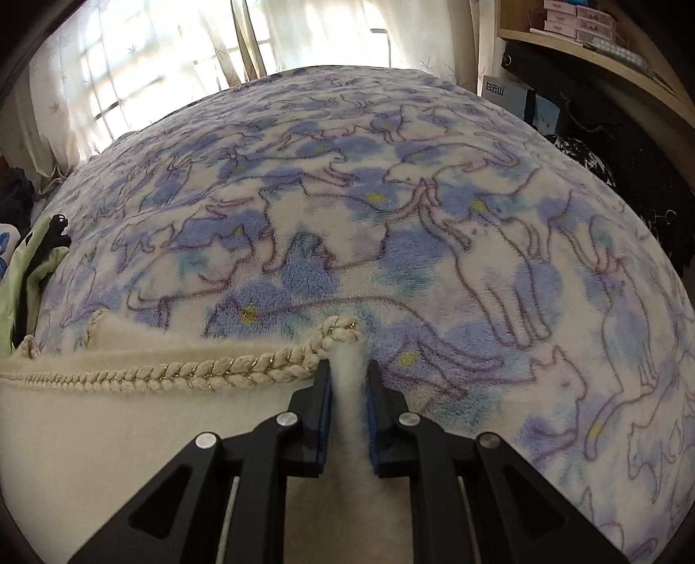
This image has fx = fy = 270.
the spot at pixel (351, 71) vs the blue cat-print blanket near (435, 217) depth delta	34.3 cm.
camera-nearest of the spot at pixel (366, 191) and the spot at pixel (502, 431)	The spot at pixel (502, 431).
farther one between the spot at pixel (362, 441) and the spot at pixel (495, 150)	The spot at pixel (495, 150).
